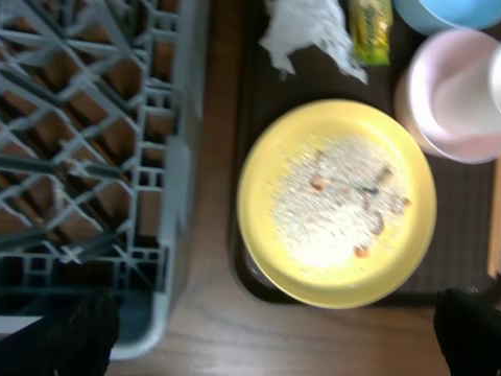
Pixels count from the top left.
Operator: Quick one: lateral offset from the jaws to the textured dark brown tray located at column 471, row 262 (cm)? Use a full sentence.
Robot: The sideways correction needed to align the end effector with the textured dark brown tray located at column 471, row 262 is 20.5 centimetres to the right.
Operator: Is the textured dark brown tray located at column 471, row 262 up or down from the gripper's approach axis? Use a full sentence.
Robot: For pointing at the textured dark brown tray located at column 471, row 262, the required vertical shift in the gripper's own frame is down.
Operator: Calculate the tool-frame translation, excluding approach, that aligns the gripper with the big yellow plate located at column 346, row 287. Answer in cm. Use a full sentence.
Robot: To line the gripper up with the big yellow plate located at column 346, row 287 in its own frame, it should move 6.9 centimetres to the right and 15.2 centimetres down.
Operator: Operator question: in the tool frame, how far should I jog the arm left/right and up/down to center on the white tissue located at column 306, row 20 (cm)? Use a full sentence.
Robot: In the gripper's own frame, pointing the fingers straight at the white tissue located at column 306, row 20 calls for a shift of 2.9 centimetres to the right and 7.5 centimetres up.
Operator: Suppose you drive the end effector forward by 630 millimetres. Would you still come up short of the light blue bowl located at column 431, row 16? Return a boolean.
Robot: False
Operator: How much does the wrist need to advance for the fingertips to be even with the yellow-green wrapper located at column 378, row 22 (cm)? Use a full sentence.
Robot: Projected onto the approach axis, the distance from the fingertips to the yellow-green wrapper located at column 378, row 22 comes to 28.5 centimetres.
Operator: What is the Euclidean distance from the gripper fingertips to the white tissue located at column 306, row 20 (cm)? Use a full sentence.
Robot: The white tissue located at column 306, row 20 sits 27.3 centimetres from the gripper's fingertips.
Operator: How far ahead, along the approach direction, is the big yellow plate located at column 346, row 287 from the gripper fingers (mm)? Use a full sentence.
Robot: The along-axis distance from the fingertips to the big yellow plate located at column 346, row 287 works out to 175 millimetres.
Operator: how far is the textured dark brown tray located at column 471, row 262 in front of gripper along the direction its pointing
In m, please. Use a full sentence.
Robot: In the pointing direction, the distance still to close between the jaws and the textured dark brown tray located at column 471, row 262 is 0.208 metres.
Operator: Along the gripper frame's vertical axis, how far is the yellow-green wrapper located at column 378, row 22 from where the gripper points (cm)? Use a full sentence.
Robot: The gripper's vertical error to the yellow-green wrapper located at column 378, row 22, expressed in its own frame, is 7.3 centimetres up.
